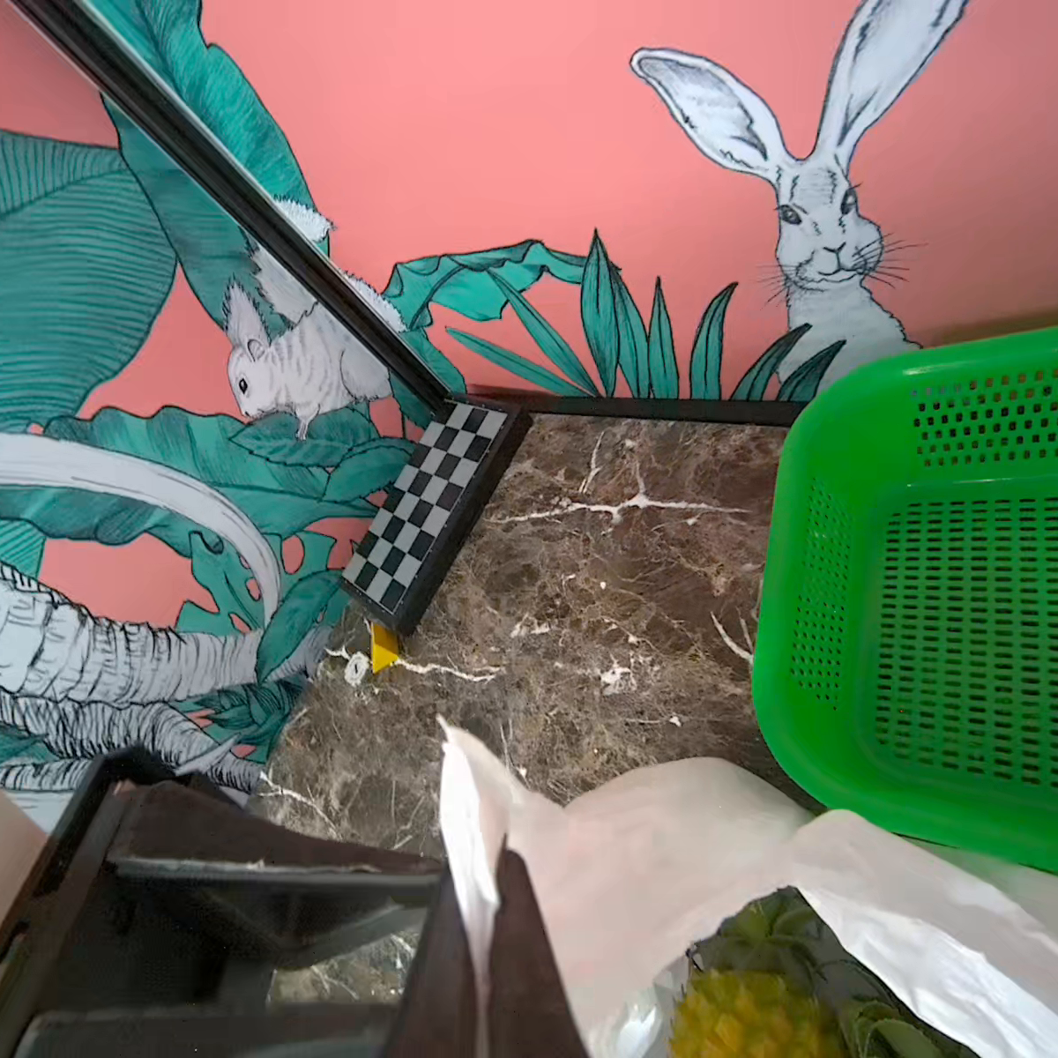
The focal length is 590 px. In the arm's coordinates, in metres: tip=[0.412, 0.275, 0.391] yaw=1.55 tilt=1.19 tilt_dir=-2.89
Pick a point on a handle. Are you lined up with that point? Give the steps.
Handle: pixel (464, 823)
Where the gripper would land if it went straight down: (835, 982)
Offset right in the picture ≈ 0.002 m
Offset up in the picture ≈ 0.007 m
Picture right, in the arm's axes = (cos(yaw), sin(yaw)) = (cos(1.55), sin(1.55)) = (0.021, 1.000)
Picture up, in the arm's axes = (-sin(yaw), cos(yaw)) = (-1.000, 0.021)
Move = offset right × picture right + offset up × picture up = 0.002 × (0.021, 1.000) + 0.007 × (-1.000, 0.021) = (-0.007, 0.002) m
Goal = tip + move = (0.412, 0.275) + (-0.007, 0.002) = (0.405, 0.277) m
Length of the move = √((-0.007)² + 0.002²) = 0.007 m
Lined up (within 0.02 m)? 0.007 < 0.02, so yes
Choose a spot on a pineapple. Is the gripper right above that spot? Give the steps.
Pineapple: pixel (755, 1011)
Where the gripper would land if it went straight down: (835, 982)
Offset right in the picture ≈ -0.034 m
Offset up in the picture ≈ -0.012 m
Picture right, in the arm's axes = (cos(yaw), sin(yaw)) = (cos(1.55), sin(1.55)) = (0.021, 1.000)
Picture up, in the arm's axes = (-sin(yaw), cos(yaw)) = (-1.000, 0.021)
Move = offset right × picture right + offset up × picture up = -0.034 × (0.021, 1.000) + (-0.012) × (-1.000, 0.021) = (0.011, -0.034) m
Goal = tip + move = (0.412, 0.275) + (0.011, -0.034) = (0.423, 0.241) m
Length of the move = √(0.011² + (-0.034)²) = 0.036 m
Lined up (within 0.02 m)? 0.036 ≥ 0.02, so no
